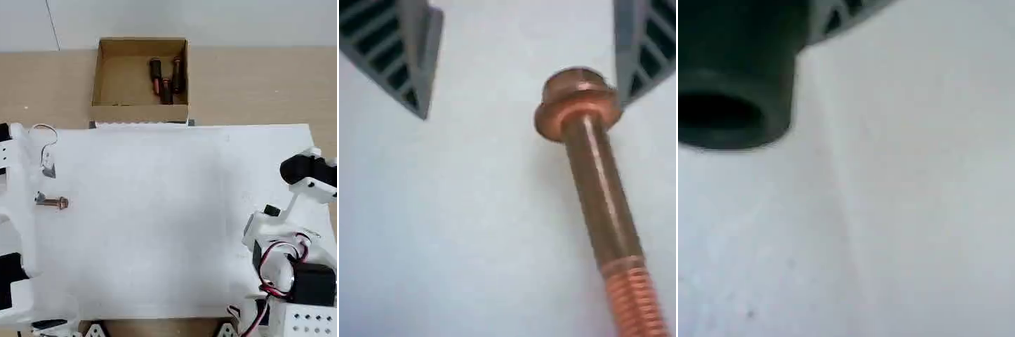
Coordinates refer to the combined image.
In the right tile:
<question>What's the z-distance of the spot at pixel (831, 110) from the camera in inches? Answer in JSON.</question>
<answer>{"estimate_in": 9.2}</answer>
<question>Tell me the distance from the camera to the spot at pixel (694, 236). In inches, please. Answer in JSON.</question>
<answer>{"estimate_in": 10.3}</answer>
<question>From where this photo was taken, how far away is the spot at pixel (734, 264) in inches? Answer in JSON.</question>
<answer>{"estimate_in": 9.9}</answer>
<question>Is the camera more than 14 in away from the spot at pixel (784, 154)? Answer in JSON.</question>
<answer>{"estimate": false}</answer>
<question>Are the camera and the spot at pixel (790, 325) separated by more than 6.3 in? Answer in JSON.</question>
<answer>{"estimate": true}</answer>
